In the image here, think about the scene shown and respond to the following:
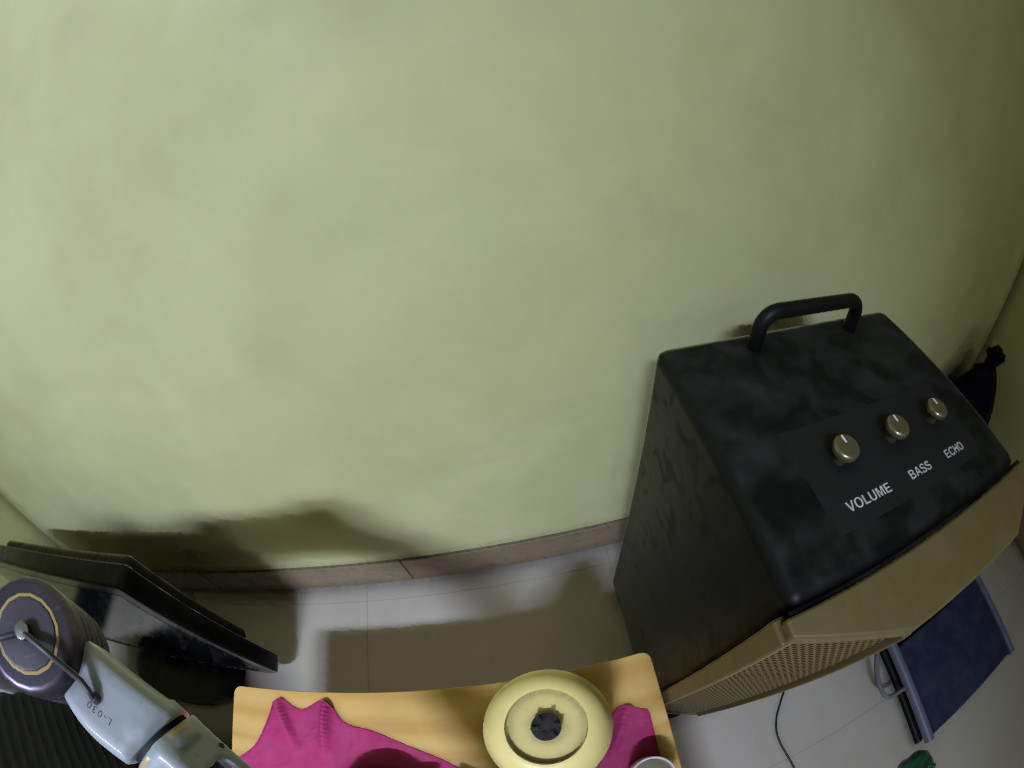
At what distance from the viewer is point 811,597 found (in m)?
0.230

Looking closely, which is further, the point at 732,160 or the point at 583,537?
the point at 583,537

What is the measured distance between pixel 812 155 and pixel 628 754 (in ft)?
2.757

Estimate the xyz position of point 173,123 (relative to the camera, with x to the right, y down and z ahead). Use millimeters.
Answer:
(-344, -265, 288)

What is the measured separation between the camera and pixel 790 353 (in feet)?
1.331

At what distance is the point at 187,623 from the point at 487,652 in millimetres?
618

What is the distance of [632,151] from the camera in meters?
0.402

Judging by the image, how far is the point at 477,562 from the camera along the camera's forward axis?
0.945m

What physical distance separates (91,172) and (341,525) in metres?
0.737

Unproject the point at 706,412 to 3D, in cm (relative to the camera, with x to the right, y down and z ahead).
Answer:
(17.5, 2.6, 36.4)

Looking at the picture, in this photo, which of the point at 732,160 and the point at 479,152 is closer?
the point at 479,152

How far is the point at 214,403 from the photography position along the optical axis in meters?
0.536

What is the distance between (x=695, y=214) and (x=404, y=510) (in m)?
0.684

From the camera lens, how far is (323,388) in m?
0.552

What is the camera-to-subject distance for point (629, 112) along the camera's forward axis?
1.220 ft

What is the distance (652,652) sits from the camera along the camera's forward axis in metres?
0.593

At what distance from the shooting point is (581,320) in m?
0.543

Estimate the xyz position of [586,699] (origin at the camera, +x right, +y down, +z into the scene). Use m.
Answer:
(0.083, 0.350, 0.388)

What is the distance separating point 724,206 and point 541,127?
0.807 ft

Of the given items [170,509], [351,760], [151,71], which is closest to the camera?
[151,71]

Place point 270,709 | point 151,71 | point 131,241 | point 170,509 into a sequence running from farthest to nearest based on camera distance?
1. point 170,509
2. point 270,709
3. point 131,241
4. point 151,71

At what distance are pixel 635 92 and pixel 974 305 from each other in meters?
1.139

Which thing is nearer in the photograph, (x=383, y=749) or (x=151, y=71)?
(x=151, y=71)
